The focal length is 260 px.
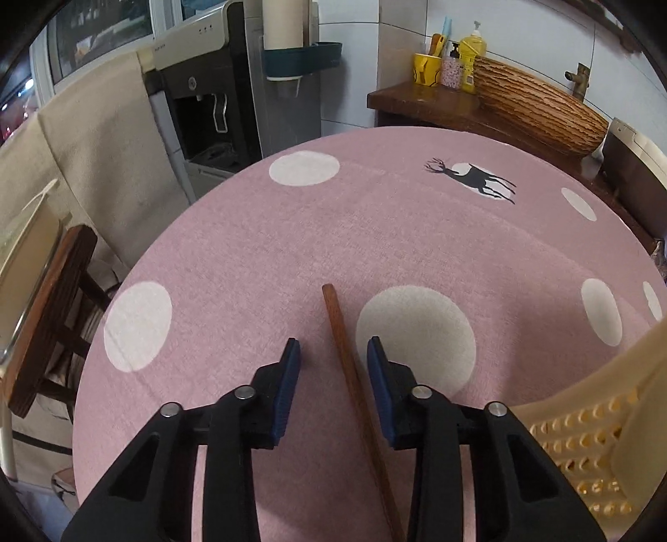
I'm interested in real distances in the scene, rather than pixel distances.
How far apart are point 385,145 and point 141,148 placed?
65.8 centimetres

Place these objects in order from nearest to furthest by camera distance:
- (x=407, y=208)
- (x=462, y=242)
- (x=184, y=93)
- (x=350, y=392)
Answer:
(x=350, y=392)
(x=462, y=242)
(x=407, y=208)
(x=184, y=93)

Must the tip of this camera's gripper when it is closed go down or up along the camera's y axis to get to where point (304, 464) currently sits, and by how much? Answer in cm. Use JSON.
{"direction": "down", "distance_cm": 5.0}

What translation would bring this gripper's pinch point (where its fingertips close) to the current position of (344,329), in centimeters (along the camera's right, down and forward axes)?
(0.6, -0.8, 0.4)

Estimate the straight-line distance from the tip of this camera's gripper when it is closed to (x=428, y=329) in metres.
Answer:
0.053

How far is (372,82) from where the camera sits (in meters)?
0.473

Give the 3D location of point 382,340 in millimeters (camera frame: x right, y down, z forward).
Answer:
(25, 32, 131)

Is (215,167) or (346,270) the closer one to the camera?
(346,270)

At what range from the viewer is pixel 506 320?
0.133 meters

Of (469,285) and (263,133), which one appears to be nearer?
(469,285)

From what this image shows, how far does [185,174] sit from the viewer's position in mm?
656

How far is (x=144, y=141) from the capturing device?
0.478m

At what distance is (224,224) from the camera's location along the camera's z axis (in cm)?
18.8

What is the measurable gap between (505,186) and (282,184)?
23.8 cm

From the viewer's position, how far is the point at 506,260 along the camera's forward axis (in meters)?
0.161

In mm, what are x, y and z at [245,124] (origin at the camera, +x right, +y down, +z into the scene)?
(-181, -316, 429)

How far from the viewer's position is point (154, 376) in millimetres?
116

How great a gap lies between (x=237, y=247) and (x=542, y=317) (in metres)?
0.223

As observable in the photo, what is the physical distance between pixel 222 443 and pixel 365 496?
76 millimetres

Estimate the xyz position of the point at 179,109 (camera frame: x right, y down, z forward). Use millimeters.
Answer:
(-405, -446, 467)

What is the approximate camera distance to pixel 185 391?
112mm

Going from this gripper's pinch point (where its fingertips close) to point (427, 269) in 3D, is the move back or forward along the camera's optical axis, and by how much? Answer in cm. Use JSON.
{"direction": "forward", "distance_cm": 2.7}

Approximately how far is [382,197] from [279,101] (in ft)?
1.471

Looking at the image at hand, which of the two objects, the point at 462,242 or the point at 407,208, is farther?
the point at 407,208

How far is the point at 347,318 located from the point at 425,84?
0.781m

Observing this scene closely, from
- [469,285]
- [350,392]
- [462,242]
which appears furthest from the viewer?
[462,242]

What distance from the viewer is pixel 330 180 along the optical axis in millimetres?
219
